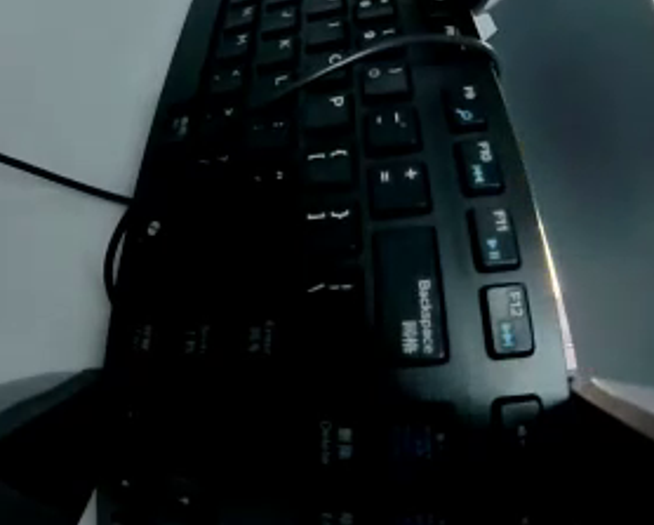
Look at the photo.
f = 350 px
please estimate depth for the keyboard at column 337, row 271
Estimated at 4.0 inches.

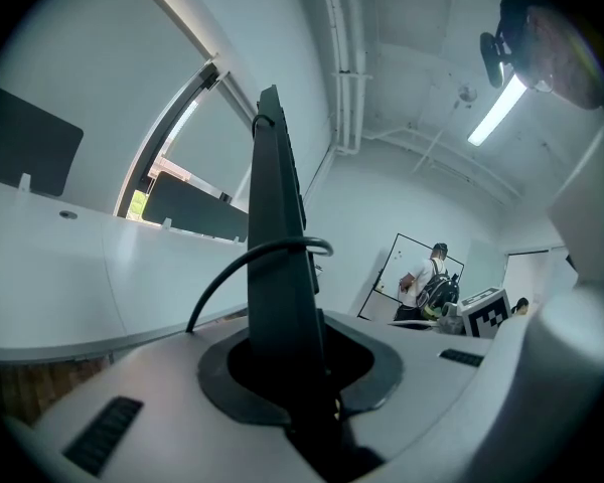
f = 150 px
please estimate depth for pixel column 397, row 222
Estimated at 89.3 inches.

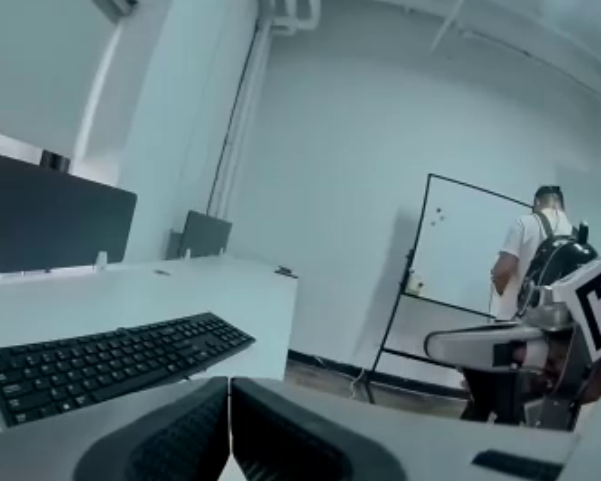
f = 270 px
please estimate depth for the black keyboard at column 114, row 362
Estimated at 10.3 inches.

